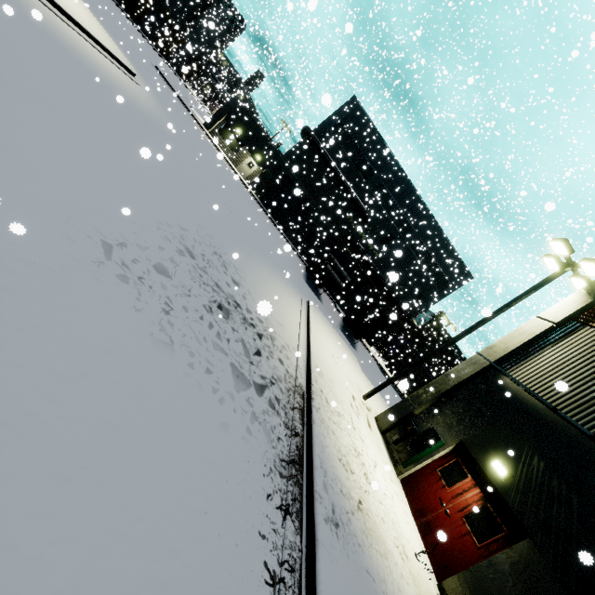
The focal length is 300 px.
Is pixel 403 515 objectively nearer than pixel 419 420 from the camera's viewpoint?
Yes

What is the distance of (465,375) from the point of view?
36.8 ft

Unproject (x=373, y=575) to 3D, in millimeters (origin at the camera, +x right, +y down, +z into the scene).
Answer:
(1203, 4420, 4723)

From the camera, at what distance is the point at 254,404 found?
545 cm

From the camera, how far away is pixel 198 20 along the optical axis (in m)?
50.5

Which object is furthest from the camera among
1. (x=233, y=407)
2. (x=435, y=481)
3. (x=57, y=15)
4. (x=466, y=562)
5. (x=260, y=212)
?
(x=260, y=212)

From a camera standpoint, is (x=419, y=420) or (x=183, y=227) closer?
(x=183, y=227)

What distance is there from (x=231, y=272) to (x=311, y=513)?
668 cm

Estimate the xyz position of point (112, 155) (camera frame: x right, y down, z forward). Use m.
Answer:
(-4.42, -3.40, 7.13)

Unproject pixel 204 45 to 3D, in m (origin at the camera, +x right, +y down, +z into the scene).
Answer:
(-18.42, -49.77, 58.66)

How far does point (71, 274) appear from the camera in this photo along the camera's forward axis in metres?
3.68

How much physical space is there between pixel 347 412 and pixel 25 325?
8565mm

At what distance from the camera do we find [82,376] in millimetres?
2986

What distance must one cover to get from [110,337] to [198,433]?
5.32 feet

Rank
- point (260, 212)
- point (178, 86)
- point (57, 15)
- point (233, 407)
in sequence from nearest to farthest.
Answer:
1. point (233, 407)
2. point (57, 15)
3. point (260, 212)
4. point (178, 86)

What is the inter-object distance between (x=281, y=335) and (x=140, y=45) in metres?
41.1

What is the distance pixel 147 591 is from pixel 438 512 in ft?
27.8

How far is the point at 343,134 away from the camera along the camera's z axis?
3316cm

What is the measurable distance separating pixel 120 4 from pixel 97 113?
53.4 m

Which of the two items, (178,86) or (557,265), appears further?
(178,86)

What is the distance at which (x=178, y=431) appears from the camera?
358cm

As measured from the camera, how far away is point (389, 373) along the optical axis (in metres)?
37.3

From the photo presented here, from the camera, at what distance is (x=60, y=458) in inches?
94.0
